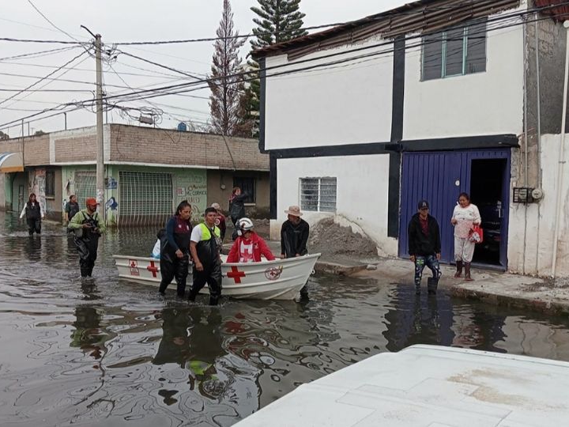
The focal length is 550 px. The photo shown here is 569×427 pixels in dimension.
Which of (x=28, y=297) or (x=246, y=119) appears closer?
(x=28, y=297)

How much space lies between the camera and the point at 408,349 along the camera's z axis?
3655 millimetres

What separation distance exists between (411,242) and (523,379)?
7.14 meters

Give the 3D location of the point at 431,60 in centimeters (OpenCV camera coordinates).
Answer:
(344, -356, 1260)

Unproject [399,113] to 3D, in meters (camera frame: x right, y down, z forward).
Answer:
(2.82, -2.45, 13.31)

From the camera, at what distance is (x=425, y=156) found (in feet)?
42.2

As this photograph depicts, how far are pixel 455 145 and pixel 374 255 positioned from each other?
3618 millimetres

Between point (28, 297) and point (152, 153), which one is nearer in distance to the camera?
point (28, 297)

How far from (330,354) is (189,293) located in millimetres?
3868

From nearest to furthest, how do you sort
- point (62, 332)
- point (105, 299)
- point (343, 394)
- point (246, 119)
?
point (343, 394), point (62, 332), point (105, 299), point (246, 119)

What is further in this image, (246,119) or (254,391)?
(246,119)

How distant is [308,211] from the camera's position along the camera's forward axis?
16035mm

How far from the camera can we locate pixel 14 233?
872 inches

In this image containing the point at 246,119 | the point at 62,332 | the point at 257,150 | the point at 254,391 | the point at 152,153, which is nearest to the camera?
the point at 254,391

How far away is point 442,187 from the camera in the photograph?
12473 mm

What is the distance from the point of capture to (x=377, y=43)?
45.2ft

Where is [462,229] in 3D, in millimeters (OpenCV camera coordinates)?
(3587, 326, 10840)

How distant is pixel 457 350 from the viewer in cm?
356

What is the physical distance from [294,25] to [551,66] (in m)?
28.2

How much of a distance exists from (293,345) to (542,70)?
8.24m

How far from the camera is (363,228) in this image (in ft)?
47.2

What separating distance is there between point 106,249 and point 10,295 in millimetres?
7406

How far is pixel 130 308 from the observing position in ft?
30.3
